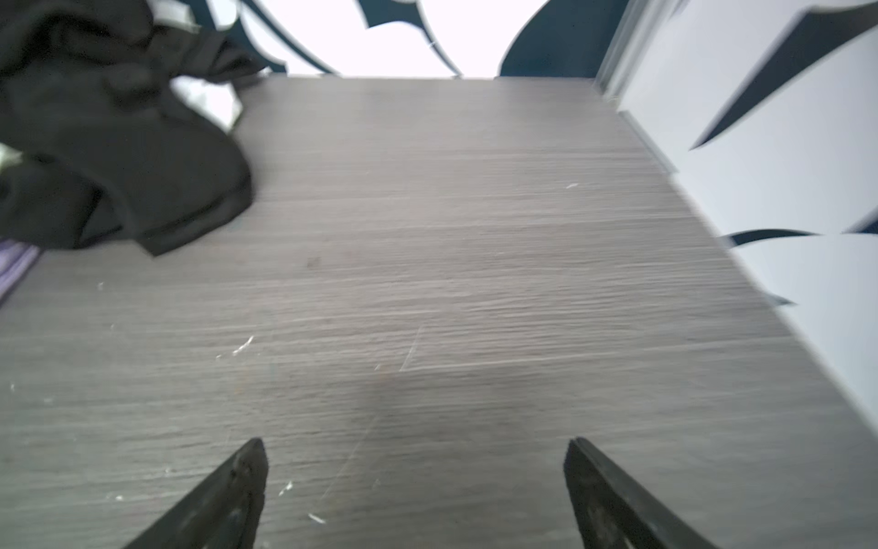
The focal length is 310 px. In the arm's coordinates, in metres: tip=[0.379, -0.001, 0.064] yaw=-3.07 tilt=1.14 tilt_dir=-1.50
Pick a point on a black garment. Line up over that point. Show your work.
Black garment: pixel (129, 168)
Where the gripper would land: (416, 479)
Offset right in the picture ≈ -0.172 m
Offset up in the picture ≈ 0.146 m
Picture right, in the arm's axes = (cos(yaw), sin(yaw)) = (cos(-3.07), sin(-3.07)) = (-0.997, -0.072)
Picture up, in the arm's axes = (-sin(yaw), cos(yaw)) = (0.072, -0.997)
Move = offset right × picture right + offset up × picture up = -0.172 × (-0.997, -0.072) + 0.146 × (0.072, -0.997) = (0.182, -0.133) m
New position = tip + move = (0.379, -0.001) + (0.182, -0.133) = (0.561, -0.134) m
Distance to move = √(0.182² + (-0.133)²) = 0.225 m
Already lined up (within 0.02 m)? 0.225 ≥ 0.02, so no
